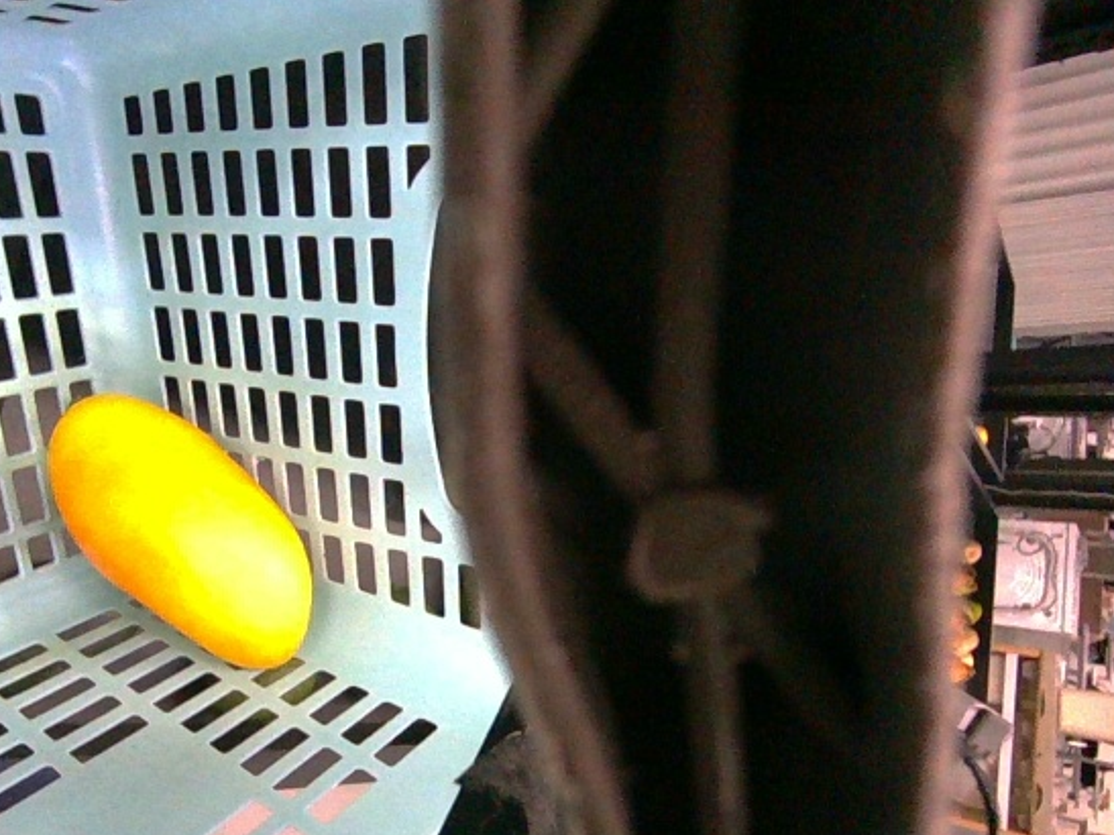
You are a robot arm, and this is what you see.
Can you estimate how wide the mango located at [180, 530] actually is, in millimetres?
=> 59
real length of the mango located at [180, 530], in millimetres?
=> 121
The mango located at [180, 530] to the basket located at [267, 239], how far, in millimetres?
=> 104
